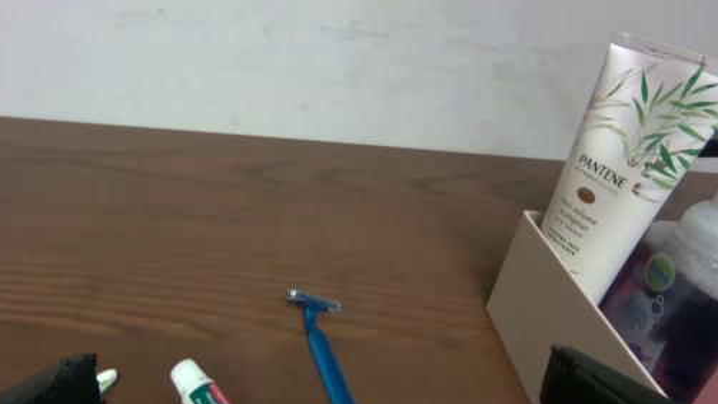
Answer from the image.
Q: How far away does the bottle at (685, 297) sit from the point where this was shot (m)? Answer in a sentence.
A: In camera coordinates, the bottle at (685, 297) has a depth of 0.255m.
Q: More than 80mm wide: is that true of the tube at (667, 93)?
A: no
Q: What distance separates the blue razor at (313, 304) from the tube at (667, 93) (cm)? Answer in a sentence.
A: The 3D distance between the blue razor at (313, 304) and the tube at (667, 93) comes to 25.1cm.
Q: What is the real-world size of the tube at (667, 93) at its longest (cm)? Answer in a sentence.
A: The longest visible dimension of the tube at (667, 93) is 12.5cm.
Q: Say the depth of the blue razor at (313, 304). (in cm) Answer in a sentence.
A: The blue razor at (313, 304) has a depth from the camera of 35.2cm.
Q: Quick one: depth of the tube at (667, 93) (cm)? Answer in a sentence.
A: The z-distance from the camera to the tube at (667, 93) is 23.3cm.
